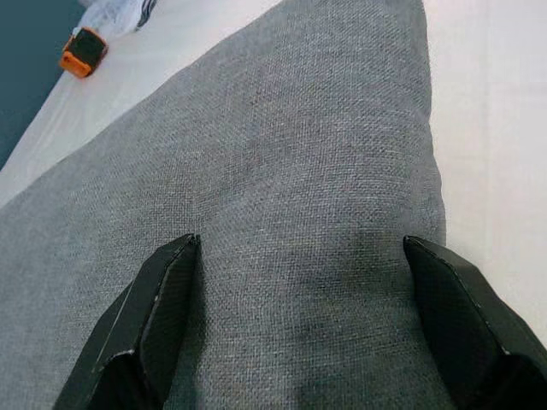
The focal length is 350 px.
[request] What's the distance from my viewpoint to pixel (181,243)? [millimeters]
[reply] Roughly 102 mm from the viewpoint.
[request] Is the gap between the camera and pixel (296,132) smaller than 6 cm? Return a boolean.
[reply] False
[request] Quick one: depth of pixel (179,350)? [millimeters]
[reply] It's about 94 mm away.
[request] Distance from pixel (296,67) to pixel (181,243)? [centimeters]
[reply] The distance is about 6.8 cm.
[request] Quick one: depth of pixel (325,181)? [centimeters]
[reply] Roughly 9.3 cm from the viewpoint.
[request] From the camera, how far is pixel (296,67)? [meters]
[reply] 0.115 m from the camera.
